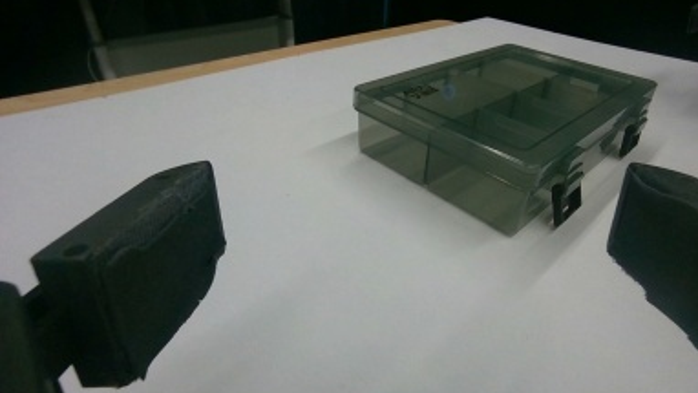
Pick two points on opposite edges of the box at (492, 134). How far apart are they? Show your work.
Real size: about 16.4 cm
Opposite edges: (356, 99), (596, 162)
Apparent size = sqrt((596 - 356)^2 + (162 - 99)^2) = 248 px
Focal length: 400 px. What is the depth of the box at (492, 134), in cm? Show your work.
Distance = focal length * real size / apparent size = 400 * 16.4 / 248 = 26.5 cm
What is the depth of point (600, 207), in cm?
23.9
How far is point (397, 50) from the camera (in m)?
0.499
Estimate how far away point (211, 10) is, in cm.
184.6
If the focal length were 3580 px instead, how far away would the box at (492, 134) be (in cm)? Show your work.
Distance = focal length * real size / apparent size = 3580 * 16.4 / 248 = 236.7 cm
